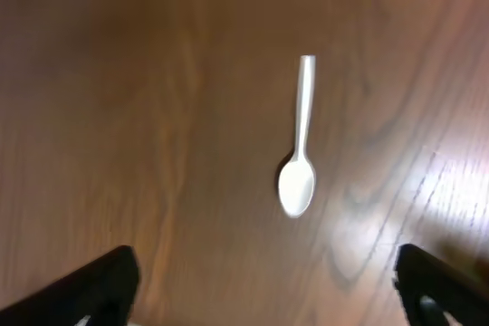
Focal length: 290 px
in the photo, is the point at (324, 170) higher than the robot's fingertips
yes
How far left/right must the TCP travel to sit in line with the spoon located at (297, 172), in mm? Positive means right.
37
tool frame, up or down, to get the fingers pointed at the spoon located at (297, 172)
down
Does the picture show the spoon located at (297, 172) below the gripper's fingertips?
no
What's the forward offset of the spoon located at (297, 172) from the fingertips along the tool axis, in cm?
21.3
